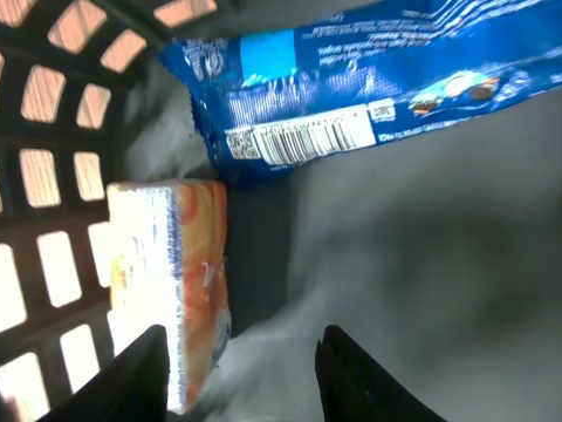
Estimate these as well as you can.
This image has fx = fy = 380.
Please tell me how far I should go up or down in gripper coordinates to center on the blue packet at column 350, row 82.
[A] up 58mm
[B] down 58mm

[A]

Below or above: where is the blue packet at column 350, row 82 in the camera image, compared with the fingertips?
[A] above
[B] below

[A]

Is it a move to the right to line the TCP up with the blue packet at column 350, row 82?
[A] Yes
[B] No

[A]

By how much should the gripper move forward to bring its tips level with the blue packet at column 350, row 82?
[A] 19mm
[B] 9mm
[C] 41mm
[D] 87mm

[C]

